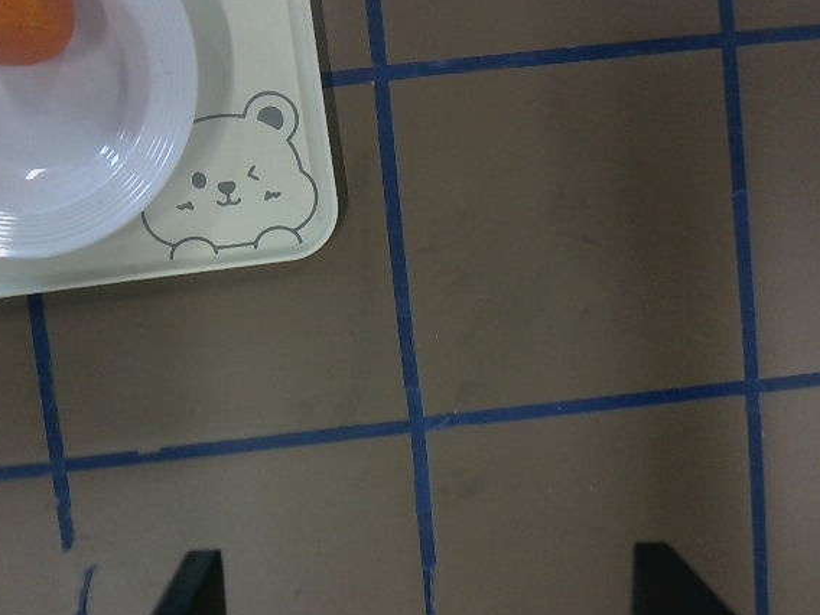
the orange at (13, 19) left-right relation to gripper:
left
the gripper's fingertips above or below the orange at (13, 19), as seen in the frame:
below
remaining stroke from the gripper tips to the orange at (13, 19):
22.8 centimetres
